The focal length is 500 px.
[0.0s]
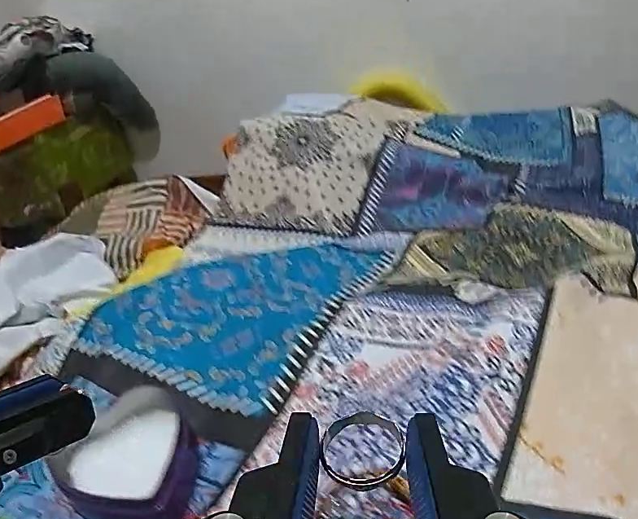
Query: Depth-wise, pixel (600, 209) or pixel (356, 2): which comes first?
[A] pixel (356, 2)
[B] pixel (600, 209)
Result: B
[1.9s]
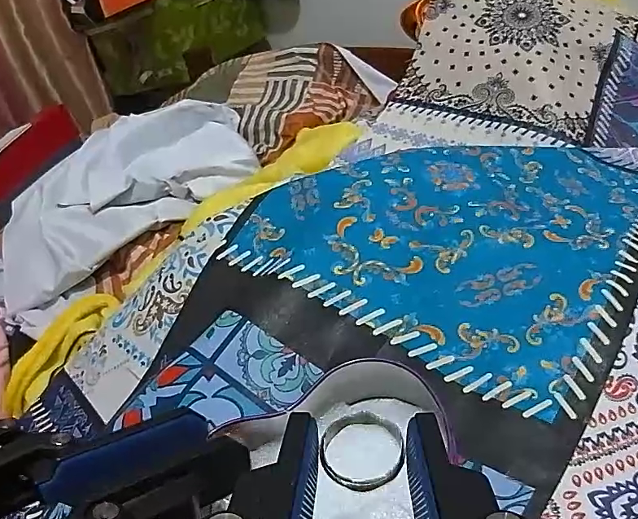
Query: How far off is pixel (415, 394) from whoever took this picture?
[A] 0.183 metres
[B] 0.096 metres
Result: A
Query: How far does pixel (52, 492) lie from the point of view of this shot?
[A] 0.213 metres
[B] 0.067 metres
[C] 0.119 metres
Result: C
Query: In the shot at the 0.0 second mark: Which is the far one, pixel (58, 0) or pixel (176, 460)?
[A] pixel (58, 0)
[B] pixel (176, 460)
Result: A
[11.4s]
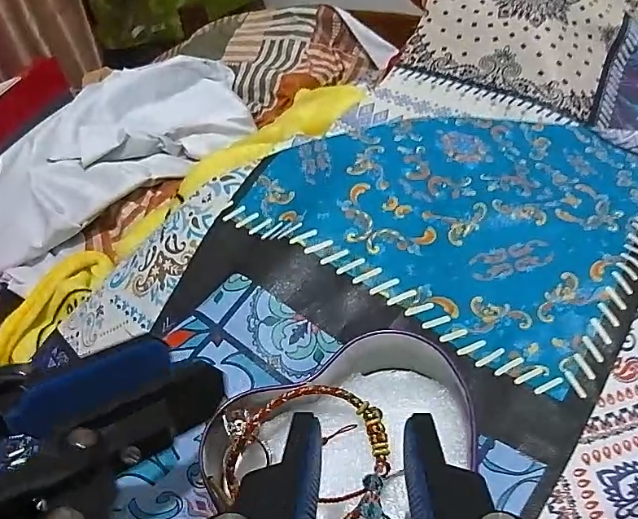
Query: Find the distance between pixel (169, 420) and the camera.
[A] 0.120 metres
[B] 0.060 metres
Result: A
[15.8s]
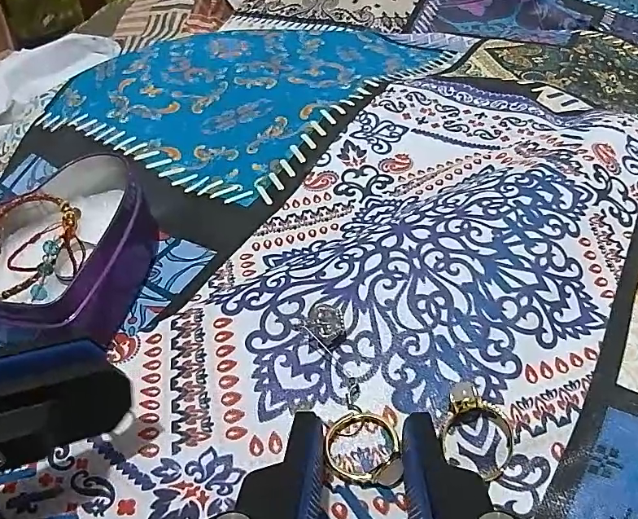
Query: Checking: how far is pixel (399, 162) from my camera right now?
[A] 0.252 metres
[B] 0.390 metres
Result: A
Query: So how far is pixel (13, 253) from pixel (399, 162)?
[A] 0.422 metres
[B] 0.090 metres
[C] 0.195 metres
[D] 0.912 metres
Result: C
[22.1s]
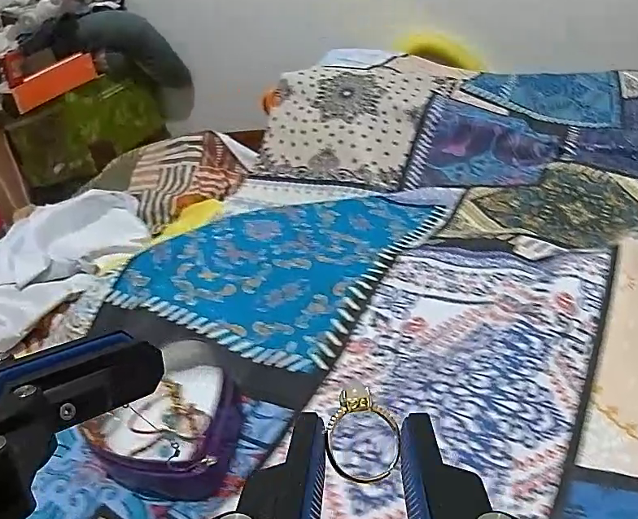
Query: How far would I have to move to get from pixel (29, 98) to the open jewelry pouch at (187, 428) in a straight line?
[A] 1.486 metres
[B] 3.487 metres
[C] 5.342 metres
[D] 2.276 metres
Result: A
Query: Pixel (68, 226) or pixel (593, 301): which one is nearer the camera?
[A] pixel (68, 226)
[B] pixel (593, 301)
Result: B
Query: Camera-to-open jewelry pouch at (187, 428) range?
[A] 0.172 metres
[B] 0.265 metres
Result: B
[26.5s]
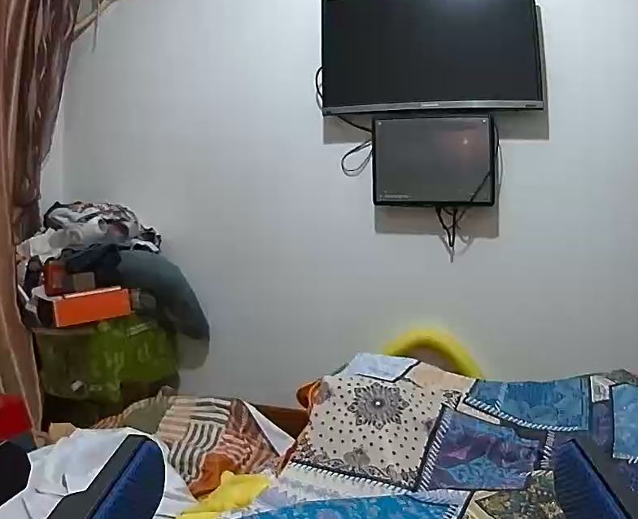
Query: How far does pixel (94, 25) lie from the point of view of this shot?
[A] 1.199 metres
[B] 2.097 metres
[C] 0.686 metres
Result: B
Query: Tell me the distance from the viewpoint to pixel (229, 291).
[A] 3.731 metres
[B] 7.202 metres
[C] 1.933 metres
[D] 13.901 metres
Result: C
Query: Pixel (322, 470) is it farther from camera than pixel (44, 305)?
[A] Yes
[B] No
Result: B
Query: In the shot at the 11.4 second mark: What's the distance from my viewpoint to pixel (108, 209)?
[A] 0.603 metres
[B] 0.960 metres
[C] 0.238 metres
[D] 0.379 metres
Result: A
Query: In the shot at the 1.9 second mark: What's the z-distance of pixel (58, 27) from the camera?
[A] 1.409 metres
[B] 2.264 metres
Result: A
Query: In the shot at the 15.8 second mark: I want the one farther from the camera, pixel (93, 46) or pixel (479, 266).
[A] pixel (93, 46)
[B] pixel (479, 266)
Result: A
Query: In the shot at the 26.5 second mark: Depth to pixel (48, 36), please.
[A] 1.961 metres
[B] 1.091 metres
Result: A
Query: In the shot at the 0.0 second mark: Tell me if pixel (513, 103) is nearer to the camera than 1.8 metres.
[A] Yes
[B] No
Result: A
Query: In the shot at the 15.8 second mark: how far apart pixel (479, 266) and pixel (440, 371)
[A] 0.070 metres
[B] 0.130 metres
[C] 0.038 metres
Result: C
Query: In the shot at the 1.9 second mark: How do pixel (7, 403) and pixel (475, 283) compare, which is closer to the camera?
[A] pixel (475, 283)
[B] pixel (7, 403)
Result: A
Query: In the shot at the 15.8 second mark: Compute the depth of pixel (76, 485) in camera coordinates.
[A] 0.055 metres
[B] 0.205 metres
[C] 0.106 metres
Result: C
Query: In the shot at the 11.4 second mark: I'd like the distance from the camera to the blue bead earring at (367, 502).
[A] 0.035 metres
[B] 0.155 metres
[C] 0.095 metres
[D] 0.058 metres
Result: B
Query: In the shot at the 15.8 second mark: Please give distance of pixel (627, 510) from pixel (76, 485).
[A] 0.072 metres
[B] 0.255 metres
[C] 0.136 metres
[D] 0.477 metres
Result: C
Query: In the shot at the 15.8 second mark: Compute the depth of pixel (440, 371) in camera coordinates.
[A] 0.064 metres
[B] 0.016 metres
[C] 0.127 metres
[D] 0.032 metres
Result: C
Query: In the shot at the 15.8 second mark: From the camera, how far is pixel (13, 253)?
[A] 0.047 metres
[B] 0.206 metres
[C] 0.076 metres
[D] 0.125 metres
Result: B
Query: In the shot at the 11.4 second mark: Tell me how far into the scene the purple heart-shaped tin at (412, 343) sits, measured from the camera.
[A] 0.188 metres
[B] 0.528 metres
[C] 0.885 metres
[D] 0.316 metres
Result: A
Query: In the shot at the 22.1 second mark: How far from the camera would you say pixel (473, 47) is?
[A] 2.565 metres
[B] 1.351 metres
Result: B
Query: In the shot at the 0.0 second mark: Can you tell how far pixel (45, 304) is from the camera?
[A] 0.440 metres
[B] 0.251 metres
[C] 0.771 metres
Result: C
